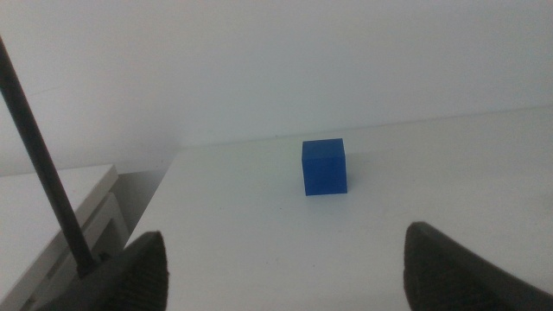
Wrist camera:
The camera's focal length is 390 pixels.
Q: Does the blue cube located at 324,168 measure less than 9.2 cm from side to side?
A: Yep
